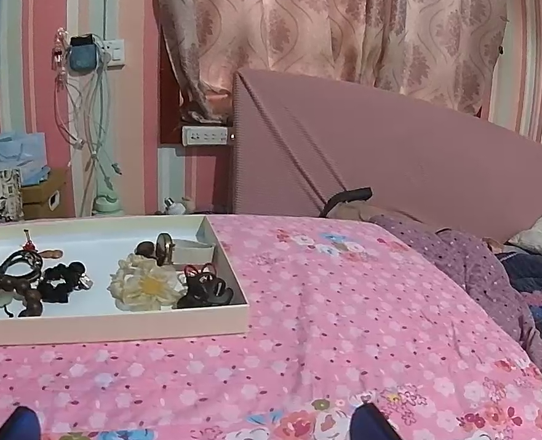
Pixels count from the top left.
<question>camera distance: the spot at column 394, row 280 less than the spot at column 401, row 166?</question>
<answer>yes</answer>
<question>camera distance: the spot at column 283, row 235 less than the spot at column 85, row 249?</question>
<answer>no</answer>
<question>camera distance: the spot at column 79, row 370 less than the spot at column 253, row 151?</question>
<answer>yes</answer>
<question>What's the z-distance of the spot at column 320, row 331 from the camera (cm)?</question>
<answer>roughly 38.1 cm</answer>
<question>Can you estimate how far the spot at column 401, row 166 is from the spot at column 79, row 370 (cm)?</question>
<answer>roughly 131.3 cm</answer>
